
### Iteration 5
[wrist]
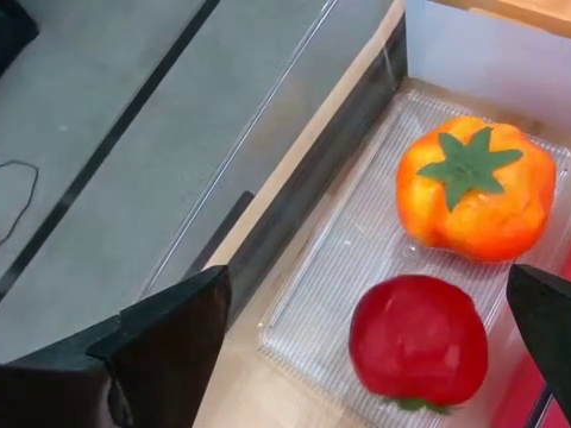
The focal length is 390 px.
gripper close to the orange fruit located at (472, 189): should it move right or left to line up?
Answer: right
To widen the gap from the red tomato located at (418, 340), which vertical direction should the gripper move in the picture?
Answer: up

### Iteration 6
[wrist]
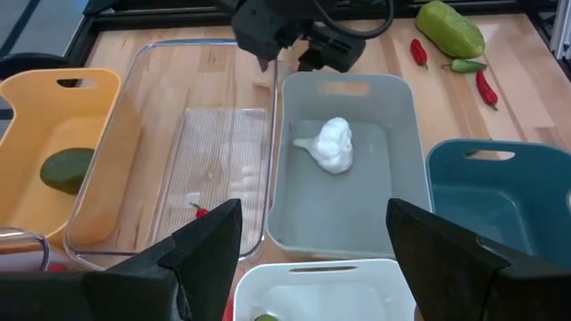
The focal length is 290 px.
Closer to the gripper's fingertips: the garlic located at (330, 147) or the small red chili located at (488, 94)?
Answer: the garlic
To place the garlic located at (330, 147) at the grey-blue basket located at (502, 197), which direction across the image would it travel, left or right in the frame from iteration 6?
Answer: right
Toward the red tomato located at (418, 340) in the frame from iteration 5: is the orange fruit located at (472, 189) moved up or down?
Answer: down
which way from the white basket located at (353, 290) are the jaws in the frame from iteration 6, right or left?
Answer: left
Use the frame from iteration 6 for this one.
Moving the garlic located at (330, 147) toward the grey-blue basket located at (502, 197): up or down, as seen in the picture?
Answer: down
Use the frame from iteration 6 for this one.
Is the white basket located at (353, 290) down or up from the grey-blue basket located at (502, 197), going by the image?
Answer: down
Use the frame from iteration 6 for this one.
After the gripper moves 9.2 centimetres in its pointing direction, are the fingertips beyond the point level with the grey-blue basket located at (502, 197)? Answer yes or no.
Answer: no
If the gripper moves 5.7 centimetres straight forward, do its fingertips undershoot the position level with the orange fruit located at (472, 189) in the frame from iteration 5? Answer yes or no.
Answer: yes
